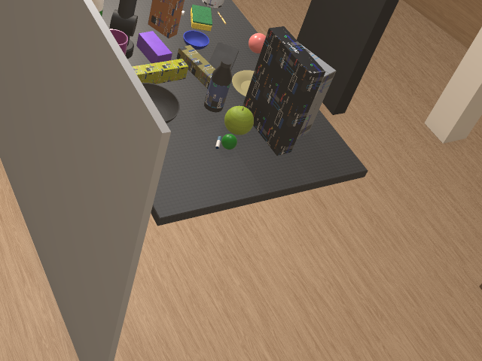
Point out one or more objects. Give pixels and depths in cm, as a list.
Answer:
- box [162,71]: 192.3 cm
- bottle [218,86]: 186.3 cm

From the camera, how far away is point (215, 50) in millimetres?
2128

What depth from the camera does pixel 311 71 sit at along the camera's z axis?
1.68 meters

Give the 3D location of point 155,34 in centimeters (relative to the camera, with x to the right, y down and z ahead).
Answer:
(-25.8, -44.0, 203.3)

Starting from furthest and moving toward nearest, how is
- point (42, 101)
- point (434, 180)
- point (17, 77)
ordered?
point (434, 180) → point (17, 77) → point (42, 101)

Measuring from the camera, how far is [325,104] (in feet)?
12.09

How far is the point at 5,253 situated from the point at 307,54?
145.4cm

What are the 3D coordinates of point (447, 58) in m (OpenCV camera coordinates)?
(1.354, -0.802, 4.411)

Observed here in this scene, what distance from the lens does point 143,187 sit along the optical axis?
1506 millimetres

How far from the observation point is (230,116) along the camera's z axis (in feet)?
6.03

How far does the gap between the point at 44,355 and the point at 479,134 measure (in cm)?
274.1

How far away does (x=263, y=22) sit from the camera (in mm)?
4126

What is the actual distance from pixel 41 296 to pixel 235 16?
121.8cm

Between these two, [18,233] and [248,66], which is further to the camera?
[18,233]

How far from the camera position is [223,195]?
5.609 ft

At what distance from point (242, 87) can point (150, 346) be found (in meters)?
1.01

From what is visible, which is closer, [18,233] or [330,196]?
[18,233]

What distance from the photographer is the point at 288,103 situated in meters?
1.77
